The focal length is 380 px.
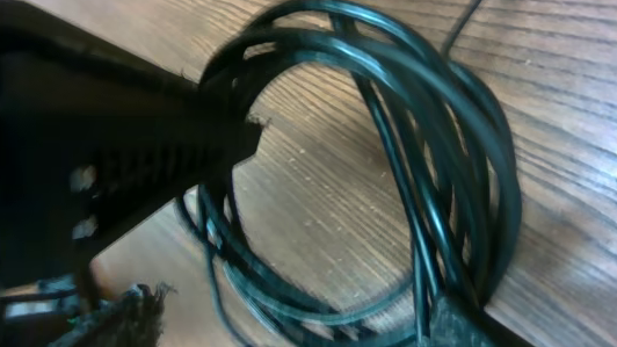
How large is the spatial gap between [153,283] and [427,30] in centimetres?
32.2

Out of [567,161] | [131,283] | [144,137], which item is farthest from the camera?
[131,283]

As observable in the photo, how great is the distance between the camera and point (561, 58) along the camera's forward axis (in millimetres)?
164

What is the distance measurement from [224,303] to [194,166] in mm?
190

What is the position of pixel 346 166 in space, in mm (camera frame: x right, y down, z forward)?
(23, -4, 231)

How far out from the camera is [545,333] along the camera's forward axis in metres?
0.156

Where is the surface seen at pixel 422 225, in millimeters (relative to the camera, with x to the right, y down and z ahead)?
(33, 15, 108)

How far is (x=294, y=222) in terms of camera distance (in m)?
0.253

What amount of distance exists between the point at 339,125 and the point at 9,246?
181mm

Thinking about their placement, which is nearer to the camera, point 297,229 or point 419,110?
point 419,110

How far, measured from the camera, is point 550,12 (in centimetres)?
16.9

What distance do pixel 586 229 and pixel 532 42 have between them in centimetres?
8.5

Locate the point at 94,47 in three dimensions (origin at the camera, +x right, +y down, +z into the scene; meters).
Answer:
(-0.061, -0.036, 0.104)

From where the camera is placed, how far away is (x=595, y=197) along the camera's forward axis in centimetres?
15.1

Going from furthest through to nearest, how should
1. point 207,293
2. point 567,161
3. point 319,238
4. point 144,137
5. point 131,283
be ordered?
1. point 131,283
2. point 207,293
3. point 319,238
4. point 567,161
5. point 144,137

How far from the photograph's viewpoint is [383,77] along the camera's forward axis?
0.341 feet

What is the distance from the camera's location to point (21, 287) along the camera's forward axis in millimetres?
102

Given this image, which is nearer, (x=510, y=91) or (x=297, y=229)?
(x=510, y=91)

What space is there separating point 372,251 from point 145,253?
26.4 centimetres

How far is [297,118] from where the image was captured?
263mm

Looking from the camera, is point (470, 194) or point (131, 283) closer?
point (470, 194)

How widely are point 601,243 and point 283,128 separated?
19.0 cm

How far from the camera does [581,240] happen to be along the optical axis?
0.152 meters
